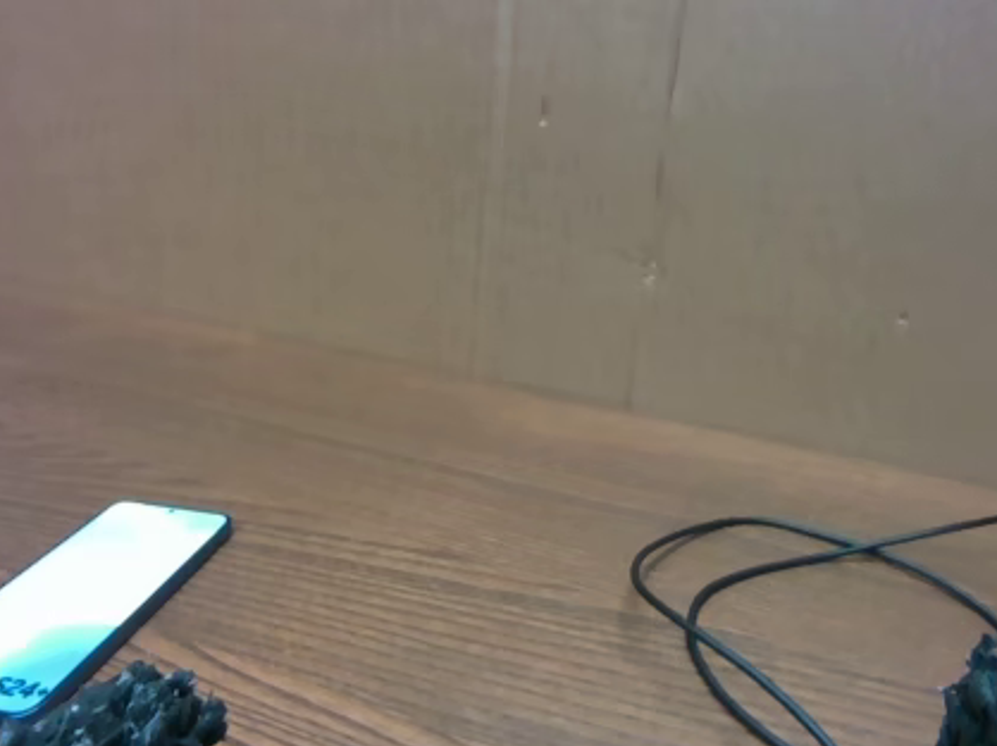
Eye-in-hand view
Prompt: depth of the phone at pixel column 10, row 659
Response: Approximately 335mm.

Prompt: In this picture, the phone is left of the gripper or right?
Response: Left for the phone.

